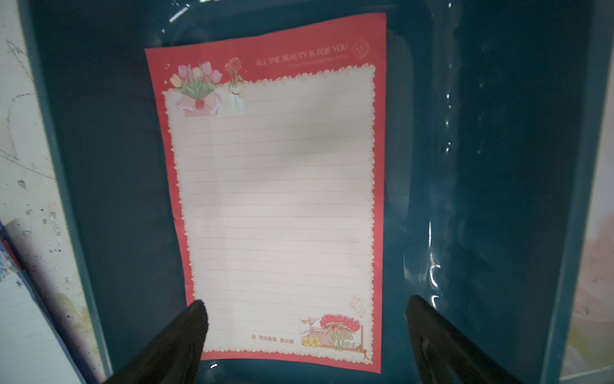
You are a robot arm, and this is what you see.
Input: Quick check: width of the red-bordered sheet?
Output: The span of the red-bordered sheet from edge to edge is 16.5 cm.
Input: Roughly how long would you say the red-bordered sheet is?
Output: Along its longest axis, the red-bordered sheet measures 24.4 cm.
